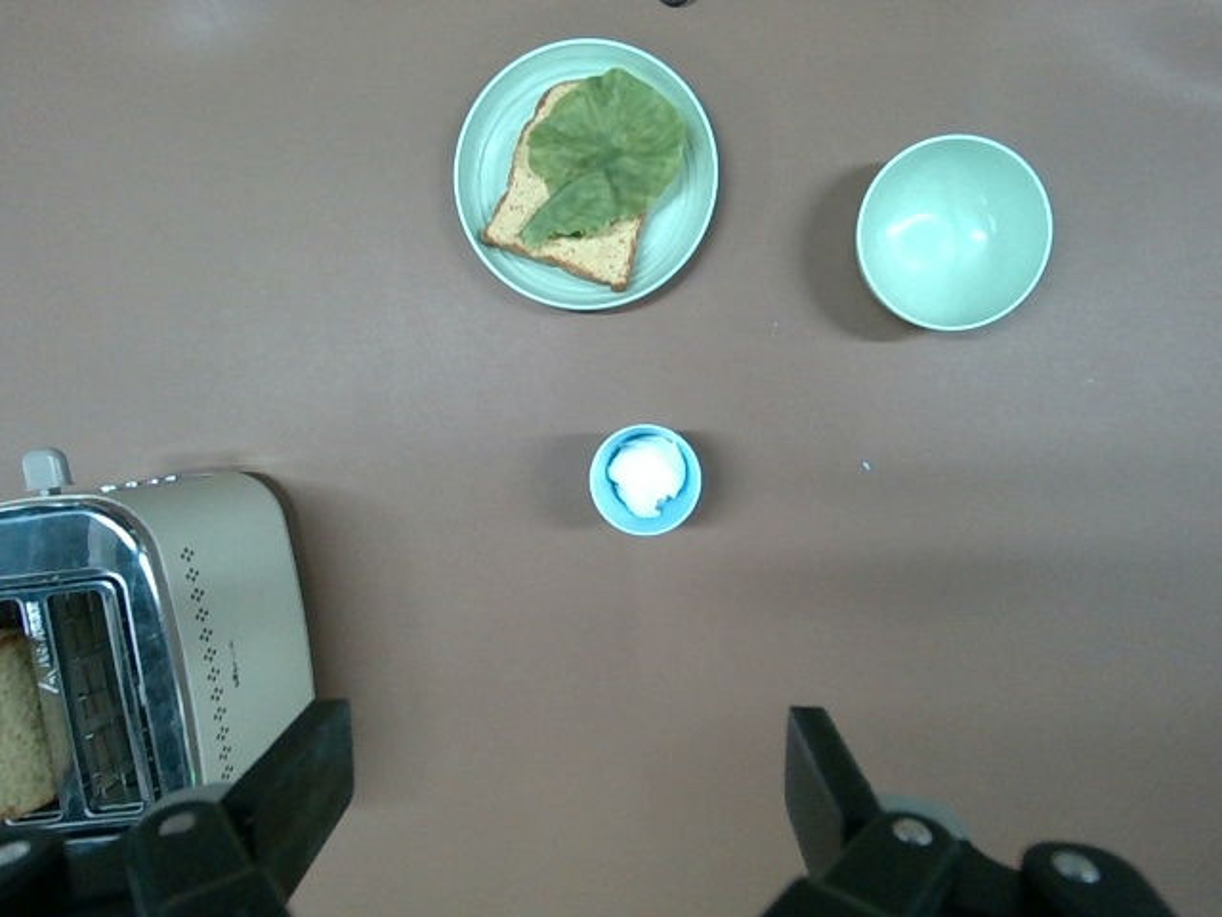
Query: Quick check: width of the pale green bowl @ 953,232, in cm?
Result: I'd put it at 13.7 cm.
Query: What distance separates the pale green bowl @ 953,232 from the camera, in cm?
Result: Approximately 56.0 cm.
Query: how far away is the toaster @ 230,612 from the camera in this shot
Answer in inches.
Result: The depth is 19.9 in.
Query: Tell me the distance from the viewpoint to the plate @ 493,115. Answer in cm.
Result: It's roughly 56.9 cm from the lens.
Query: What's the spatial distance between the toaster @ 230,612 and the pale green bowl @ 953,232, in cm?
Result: My estimate is 59.5 cm.
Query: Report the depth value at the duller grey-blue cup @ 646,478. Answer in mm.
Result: The depth is 564 mm.
